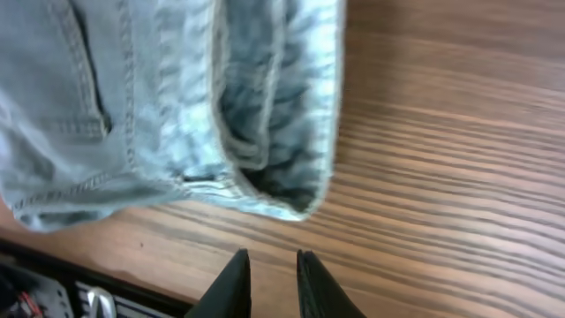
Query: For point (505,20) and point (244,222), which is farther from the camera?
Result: point (244,222)
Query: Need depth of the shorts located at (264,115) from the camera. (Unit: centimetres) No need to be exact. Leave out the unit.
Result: 18
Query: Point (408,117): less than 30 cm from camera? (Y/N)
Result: Y
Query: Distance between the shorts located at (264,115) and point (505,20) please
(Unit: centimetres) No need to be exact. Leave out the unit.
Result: 13
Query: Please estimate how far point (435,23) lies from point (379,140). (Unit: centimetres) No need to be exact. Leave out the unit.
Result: 7
